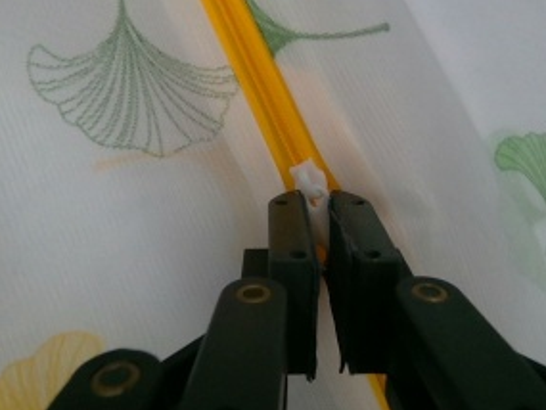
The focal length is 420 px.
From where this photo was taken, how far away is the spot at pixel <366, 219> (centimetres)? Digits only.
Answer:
8.6
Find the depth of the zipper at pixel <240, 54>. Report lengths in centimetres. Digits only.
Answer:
13.0
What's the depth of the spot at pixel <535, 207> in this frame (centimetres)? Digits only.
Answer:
13.5
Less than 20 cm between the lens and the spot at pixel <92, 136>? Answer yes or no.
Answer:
yes
